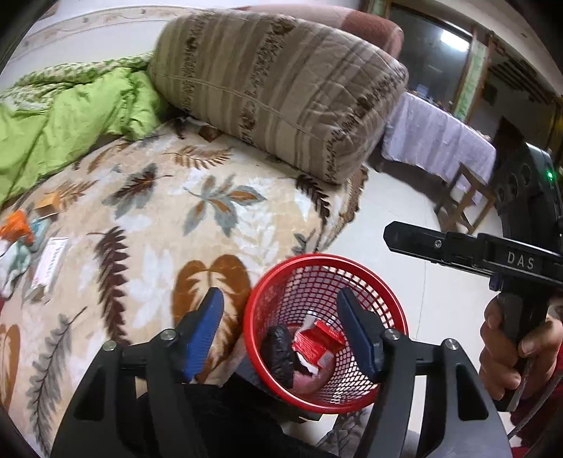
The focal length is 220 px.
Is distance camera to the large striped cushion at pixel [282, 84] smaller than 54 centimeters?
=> yes
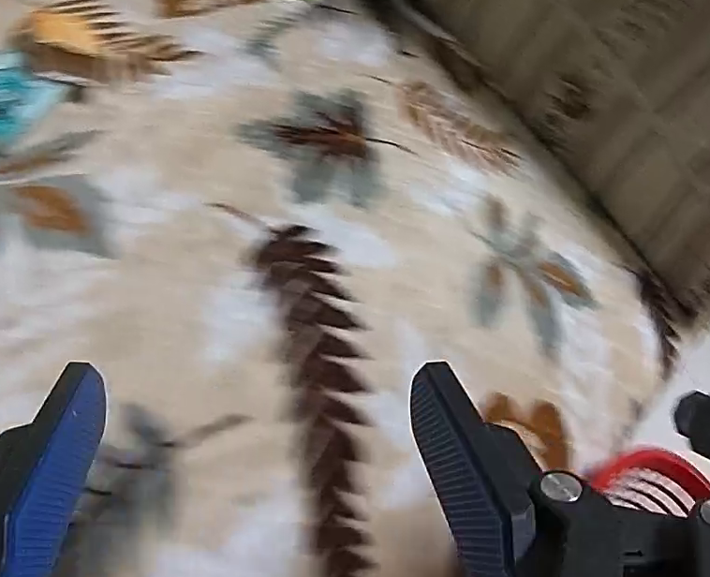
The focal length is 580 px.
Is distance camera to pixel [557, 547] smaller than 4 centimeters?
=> no
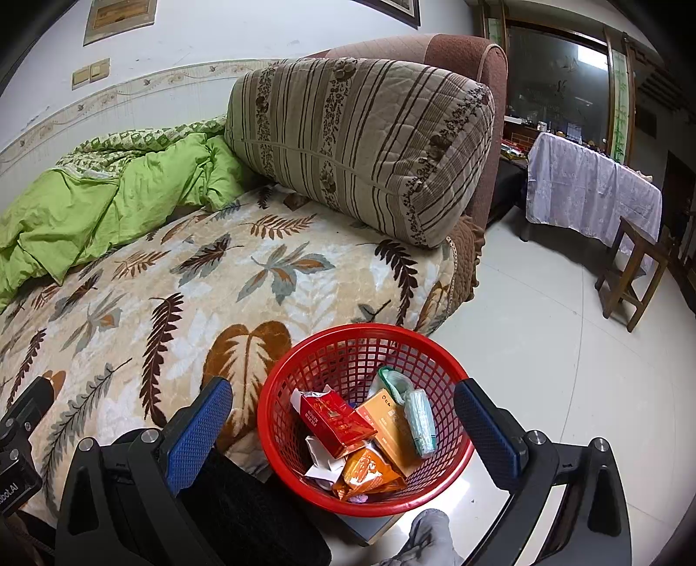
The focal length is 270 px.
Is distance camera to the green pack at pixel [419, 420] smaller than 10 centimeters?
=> no
